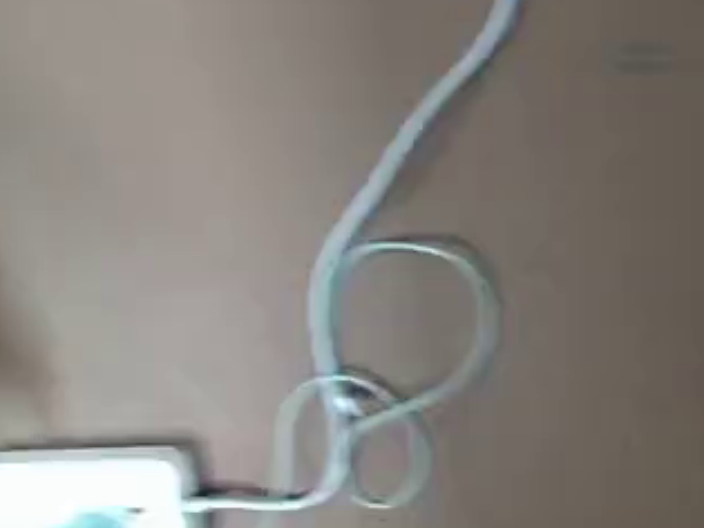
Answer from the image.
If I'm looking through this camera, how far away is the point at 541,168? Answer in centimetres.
approximately 57.0 centimetres
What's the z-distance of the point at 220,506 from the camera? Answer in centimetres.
approximately 67.4 centimetres
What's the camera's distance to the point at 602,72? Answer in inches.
approximately 21.5 inches
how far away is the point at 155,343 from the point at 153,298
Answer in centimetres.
approximately 3.4 centimetres
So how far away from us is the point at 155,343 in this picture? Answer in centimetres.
approximately 68.1 centimetres
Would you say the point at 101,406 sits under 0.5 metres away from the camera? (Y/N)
N
